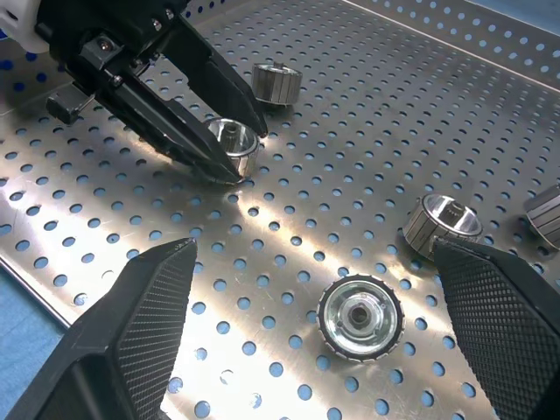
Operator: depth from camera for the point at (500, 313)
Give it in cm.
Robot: 7.2 cm
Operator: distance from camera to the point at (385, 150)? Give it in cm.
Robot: 26.5 cm
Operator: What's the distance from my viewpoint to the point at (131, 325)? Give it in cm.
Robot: 6.2 cm
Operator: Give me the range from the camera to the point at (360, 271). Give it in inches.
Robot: 7.7 in
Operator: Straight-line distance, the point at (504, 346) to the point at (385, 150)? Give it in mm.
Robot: 211 mm
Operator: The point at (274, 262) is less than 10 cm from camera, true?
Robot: nope
